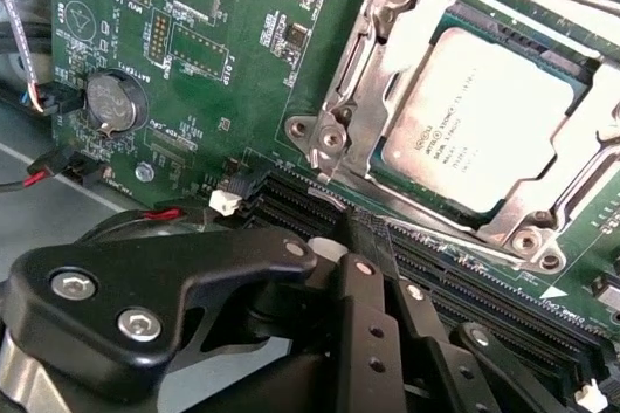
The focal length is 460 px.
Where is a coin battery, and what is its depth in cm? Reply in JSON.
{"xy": [114, 100], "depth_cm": 16.3}
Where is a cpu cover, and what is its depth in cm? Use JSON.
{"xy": [356, 73], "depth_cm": 13.2}
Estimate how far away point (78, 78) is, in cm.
17.0
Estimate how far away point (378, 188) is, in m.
0.15
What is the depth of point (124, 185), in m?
0.19
